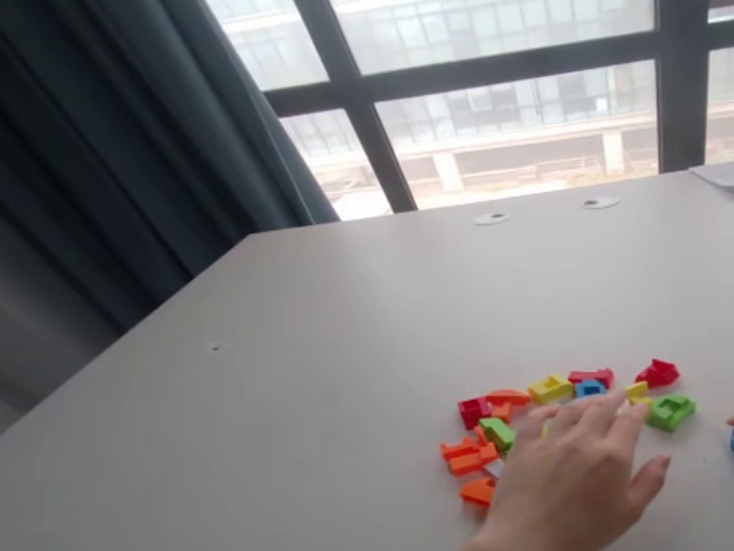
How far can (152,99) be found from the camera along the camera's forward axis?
131.5 centimetres

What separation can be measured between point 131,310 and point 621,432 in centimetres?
152.2

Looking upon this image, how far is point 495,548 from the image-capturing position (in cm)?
21.2

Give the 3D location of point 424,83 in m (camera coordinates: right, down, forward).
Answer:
(0.158, -0.606, 1.348)

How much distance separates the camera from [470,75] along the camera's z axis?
1.292m

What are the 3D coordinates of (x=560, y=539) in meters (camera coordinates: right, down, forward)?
(0.092, 0.178, 0.218)

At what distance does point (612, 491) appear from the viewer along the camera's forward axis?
0.758ft

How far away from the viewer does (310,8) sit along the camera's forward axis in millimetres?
1305

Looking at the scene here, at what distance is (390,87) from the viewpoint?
132.4cm

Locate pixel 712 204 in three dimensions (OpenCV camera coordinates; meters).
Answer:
(0.524, -0.158, 0.692)

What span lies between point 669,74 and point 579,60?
0.734 ft

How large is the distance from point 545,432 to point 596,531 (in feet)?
0.262

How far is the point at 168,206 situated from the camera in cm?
144.2

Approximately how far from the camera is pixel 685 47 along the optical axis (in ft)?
3.591

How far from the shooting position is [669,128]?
3.944 feet
